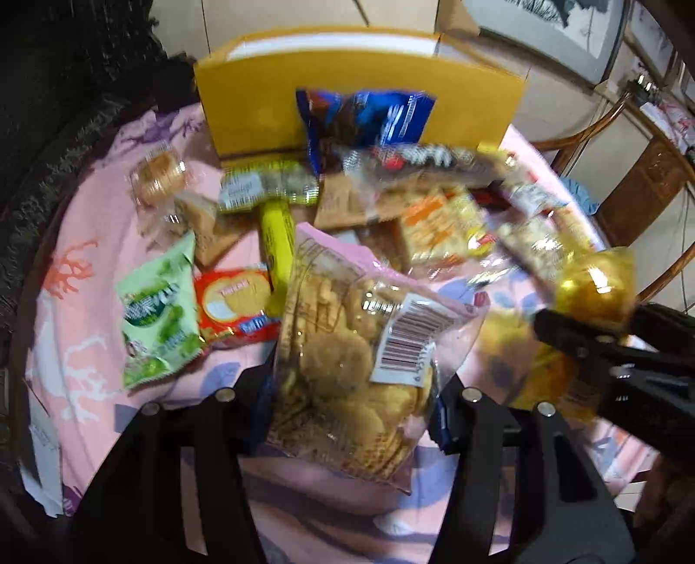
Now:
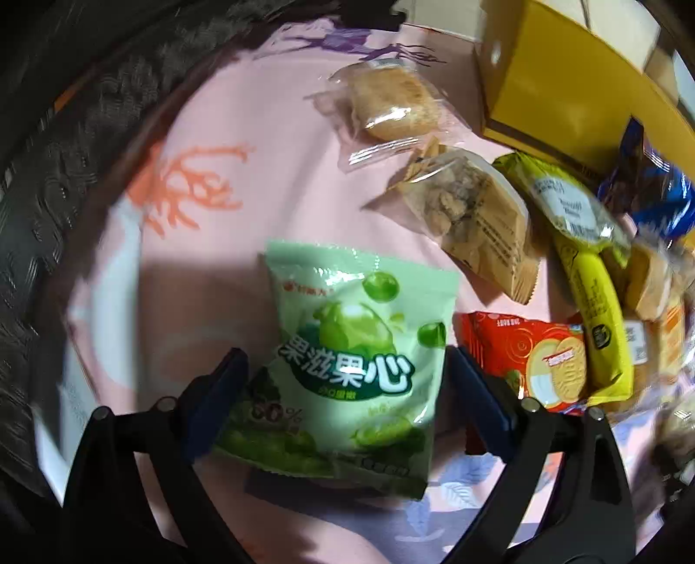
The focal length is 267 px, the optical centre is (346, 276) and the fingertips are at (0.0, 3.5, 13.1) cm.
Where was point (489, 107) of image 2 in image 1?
[216, 149]
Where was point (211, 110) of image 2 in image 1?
[78, 217]
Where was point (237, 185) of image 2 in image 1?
[94, 262]
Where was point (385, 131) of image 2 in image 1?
[153, 201]
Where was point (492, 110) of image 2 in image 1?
[217, 150]
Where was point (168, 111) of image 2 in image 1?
[55, 224]
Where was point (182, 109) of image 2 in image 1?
[62, 220]
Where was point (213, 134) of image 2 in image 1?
[80, 234]
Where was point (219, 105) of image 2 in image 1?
[81, 211]
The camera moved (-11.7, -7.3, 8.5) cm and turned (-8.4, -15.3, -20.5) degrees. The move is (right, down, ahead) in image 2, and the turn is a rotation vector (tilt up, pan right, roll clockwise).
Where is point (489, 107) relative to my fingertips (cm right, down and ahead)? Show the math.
In image 1: (216, 149)
Lens distortion: too large to triangulate
Depth by eye ≈ 15.0 cm
Right of the camera ≈ 10.7 cm
Down from the camera ≈ -12.7 cm
Offset = (right, down, depth) - fingertips = (10.7, -12.7, 15.0) - (0.0, 3.5, 13.1) = (10.7, -16.2, 1.9) cm
Between the fingers? no
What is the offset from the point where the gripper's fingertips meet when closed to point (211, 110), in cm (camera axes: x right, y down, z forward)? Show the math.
In image 1: (78, 217)
Lens distortion: too large to triangulate
Depth by eye ≈ 17.9 cm
Right of the camera ≈ -11.9 cm
Down from the camera ≈ -14.5 cm
Offset = (right, down, depth) - fingertips = (-11.9, -14.5, 17.9) - (0.0, 3.5, 13.1) = (-11.9, -18.0, 4.8) cm
Between the fingers? no
